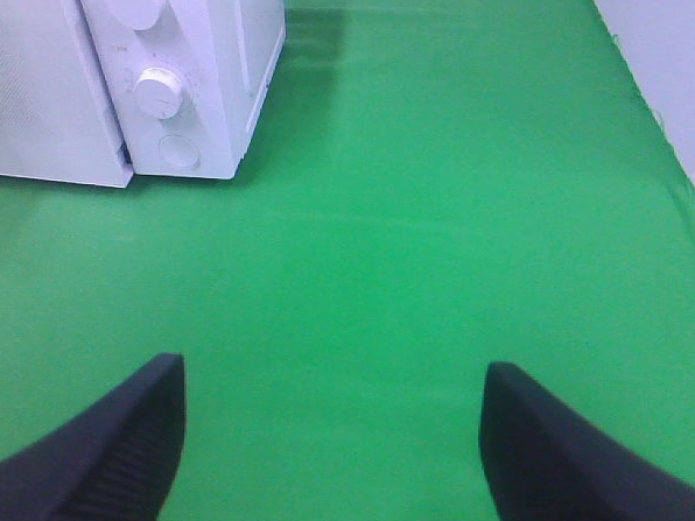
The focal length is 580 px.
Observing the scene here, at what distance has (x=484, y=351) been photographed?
1.372ft

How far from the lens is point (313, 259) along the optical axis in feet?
1.566

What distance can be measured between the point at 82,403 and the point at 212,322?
100 millimetres

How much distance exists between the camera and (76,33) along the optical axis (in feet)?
1.429

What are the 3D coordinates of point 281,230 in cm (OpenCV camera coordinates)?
(-5.7, -2.6, 50.0)

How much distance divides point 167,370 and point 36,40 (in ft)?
1.440

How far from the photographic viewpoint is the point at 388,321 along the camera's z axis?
435 millimetres

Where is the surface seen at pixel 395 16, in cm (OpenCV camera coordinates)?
(6.5, -32.8, 78.1)

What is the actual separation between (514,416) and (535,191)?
463mm

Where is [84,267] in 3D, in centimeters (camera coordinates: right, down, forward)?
(-21.1, 0.6, 46.9)

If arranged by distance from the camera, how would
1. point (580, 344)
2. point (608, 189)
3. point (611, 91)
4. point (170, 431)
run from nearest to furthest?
point (170, 431), point (580, 344), point (608, 189), point (611, 91)

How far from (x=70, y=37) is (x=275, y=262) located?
0.231 m

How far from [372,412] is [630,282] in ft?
0.771

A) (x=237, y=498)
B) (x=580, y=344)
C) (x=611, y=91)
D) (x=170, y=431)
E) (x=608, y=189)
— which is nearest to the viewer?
(x=170, y=431)

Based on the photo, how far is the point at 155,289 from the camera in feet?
1.489

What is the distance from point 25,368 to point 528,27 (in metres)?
0.690

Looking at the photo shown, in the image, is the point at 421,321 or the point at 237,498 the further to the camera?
the point at 421,321

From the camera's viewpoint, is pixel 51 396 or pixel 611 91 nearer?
pixel 51 396

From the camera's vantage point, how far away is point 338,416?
1.255 feet

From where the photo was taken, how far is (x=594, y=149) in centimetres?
58.2

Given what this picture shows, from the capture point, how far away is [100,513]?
0.253 feet

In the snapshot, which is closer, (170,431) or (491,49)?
(170,431)

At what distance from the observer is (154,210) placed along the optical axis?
516 millimetres
